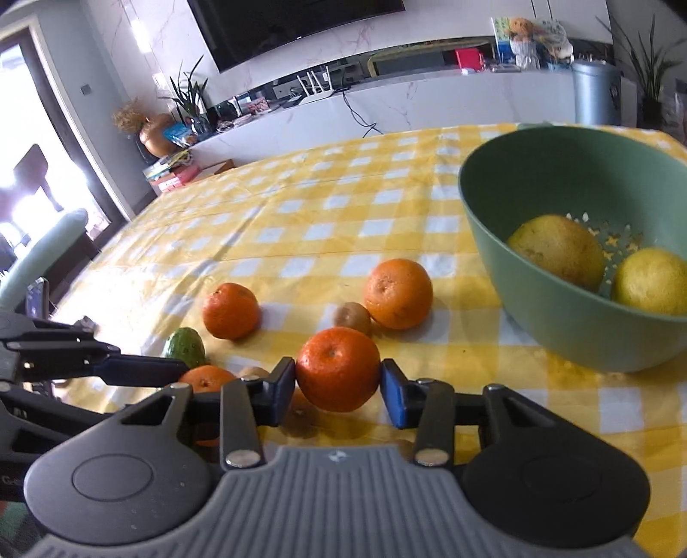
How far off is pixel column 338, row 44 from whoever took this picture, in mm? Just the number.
1458
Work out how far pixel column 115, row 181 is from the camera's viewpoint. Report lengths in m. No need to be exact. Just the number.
2.17
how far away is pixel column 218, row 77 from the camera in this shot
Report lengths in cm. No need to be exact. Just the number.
176
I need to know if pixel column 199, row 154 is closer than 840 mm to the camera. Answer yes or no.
No.
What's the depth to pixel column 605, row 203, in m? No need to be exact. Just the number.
0.19
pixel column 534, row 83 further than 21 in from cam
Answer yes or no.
Yes.
